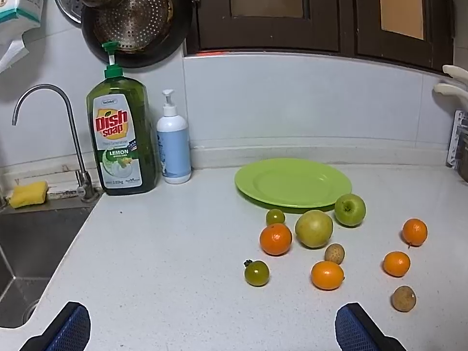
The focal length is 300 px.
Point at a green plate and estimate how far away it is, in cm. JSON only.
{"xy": [289, 183], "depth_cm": 55.5}
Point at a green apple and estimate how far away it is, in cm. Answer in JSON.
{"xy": [349, 207], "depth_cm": 40.4}
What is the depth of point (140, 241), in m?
0.42
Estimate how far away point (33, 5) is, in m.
0.40
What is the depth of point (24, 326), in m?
0.28
